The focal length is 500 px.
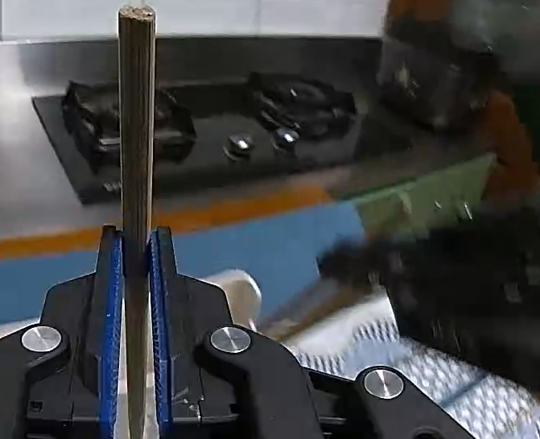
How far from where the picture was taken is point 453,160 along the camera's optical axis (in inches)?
45.48

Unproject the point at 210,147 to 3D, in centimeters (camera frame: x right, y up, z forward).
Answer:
(-11.1, 13.5, 91.8)

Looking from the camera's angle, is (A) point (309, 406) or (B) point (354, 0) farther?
(B) point (354, 0)

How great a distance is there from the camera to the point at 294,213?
683 mm

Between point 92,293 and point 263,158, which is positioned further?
point 263,158

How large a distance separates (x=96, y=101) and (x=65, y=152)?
12.9 cm

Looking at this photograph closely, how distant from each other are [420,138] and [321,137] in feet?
0.906

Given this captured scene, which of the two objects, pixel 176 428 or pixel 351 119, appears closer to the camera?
pixel 176 428

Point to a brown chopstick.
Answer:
(136,118)

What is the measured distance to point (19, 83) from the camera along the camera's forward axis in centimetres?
93.0

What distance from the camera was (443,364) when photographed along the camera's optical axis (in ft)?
1.725

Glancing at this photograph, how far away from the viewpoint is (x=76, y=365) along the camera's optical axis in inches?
3.10

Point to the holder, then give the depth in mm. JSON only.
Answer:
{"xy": [241, 283], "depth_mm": 375}

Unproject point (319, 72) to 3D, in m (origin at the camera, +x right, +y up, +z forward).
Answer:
(0.153, 0.417, 1.408)

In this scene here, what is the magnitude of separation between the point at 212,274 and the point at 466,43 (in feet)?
2.971

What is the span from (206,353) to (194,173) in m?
0.758

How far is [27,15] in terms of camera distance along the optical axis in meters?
0.882

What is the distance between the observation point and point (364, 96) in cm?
131.0

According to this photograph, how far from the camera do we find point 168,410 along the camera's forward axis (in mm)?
74
